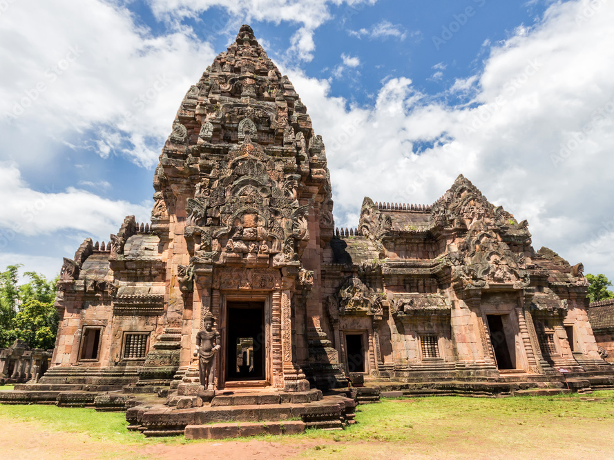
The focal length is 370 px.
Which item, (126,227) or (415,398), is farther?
(126,227)

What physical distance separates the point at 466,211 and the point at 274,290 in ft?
40.8

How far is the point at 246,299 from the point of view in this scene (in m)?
9.99

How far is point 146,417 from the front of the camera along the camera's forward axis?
7.44 meters

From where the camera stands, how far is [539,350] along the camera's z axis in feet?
51.5

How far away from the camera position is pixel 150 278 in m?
17.2

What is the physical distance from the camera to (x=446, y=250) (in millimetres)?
18124

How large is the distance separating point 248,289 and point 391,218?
470 inches

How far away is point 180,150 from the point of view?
503 inches

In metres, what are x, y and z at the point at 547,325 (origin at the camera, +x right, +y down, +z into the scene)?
(12.32, 4.92, 18.65)

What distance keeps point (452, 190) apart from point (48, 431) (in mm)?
18534

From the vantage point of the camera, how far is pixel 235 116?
12.9 m

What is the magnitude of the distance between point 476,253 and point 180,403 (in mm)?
13653

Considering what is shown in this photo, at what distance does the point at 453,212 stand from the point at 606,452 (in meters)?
13.1

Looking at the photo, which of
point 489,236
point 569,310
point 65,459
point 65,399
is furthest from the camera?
point 569,310

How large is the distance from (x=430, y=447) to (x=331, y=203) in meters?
12.4

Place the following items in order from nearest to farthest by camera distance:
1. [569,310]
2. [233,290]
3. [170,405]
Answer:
[170,405] → [233,290] → [569,310]

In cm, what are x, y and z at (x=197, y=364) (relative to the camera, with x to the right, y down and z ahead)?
(-251, 310, 851)

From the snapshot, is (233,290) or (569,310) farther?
(569,310)

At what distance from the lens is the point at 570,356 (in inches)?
721

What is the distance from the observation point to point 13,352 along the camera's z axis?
2474 centimetres

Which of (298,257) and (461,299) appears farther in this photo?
(461,299)

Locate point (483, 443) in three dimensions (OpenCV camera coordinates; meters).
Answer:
(3.36, 4.07, 6.93)
